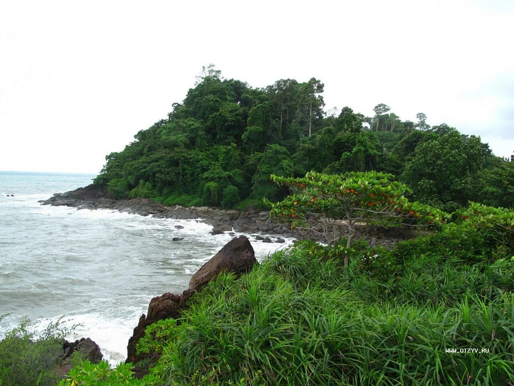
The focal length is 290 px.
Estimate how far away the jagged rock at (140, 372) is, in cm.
415.6
